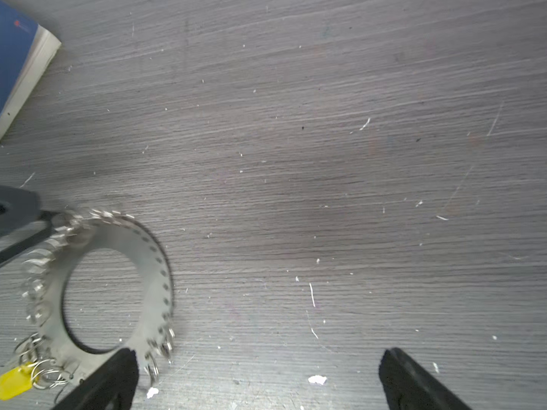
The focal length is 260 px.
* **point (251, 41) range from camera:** 25 centimeters.
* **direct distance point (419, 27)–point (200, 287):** 28 centimeters.
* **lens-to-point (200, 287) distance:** 21 centimeters.
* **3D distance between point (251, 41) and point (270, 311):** 23 centimeters.
